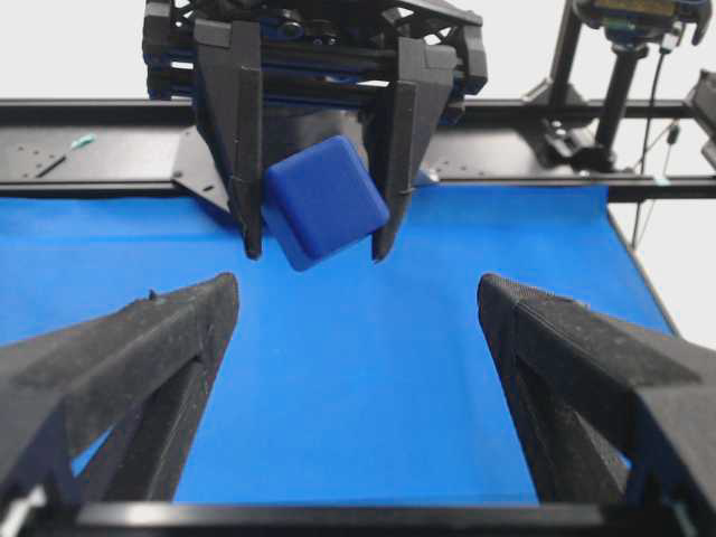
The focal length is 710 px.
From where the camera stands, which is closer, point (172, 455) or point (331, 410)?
point (172, 455)

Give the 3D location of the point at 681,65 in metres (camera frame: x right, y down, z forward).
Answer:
(0.454, -0.268, 0.956)

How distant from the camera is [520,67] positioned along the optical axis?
37.83 inches

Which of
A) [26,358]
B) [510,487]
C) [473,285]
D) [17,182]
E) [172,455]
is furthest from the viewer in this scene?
[17,182]

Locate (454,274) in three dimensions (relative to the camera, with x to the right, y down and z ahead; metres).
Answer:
(0.094, 0.010, 0.613)

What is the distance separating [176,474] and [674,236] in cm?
63.5

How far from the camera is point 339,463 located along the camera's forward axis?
46.6cm

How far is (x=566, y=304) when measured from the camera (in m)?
0.132

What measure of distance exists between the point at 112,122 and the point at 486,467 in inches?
22.26

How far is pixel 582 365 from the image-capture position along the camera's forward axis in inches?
4.08

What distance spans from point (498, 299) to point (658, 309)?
49.3 centimetres

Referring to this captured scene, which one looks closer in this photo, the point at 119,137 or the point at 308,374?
the point at 308,374

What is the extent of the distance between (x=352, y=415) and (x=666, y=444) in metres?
0.420

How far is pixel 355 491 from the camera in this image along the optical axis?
450 millimetres

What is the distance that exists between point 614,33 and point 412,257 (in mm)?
252

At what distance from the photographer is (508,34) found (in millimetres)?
1056

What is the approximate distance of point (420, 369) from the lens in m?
0.531

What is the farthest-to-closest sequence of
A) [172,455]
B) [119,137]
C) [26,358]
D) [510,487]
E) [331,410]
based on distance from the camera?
[119,137] > [331,410] > [510,487] > [172,455] > [26,358]

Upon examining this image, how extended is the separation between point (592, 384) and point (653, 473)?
1.6cm

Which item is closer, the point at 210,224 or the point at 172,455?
the point at 172,455

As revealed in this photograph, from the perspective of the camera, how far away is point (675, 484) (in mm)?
85

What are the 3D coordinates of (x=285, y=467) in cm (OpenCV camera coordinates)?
(-3.9, 13.2, 46.2)

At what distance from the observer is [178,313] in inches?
5.10
